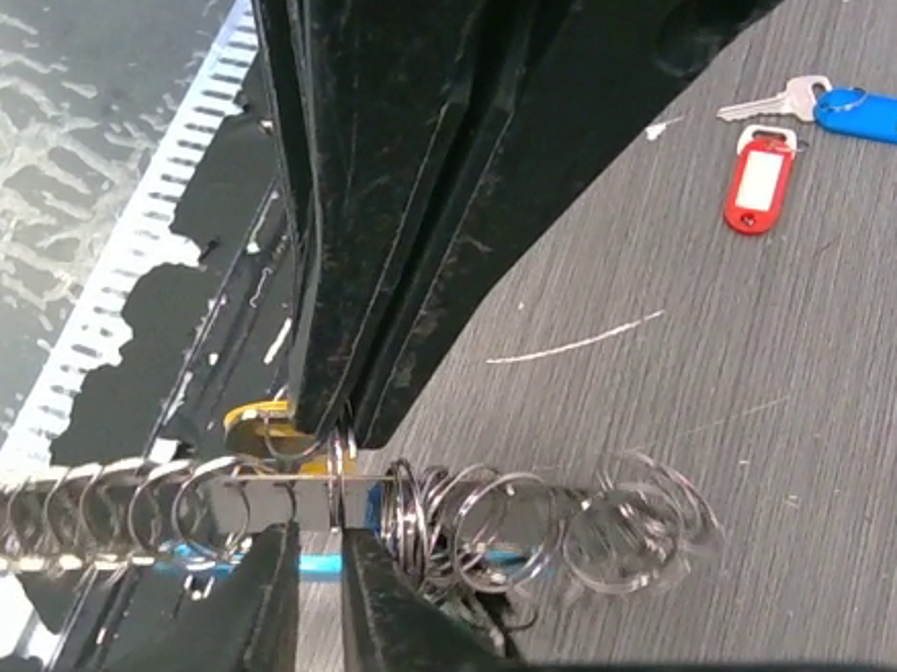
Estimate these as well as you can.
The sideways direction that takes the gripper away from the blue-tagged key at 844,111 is left.
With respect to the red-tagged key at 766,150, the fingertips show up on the left side of the frame.
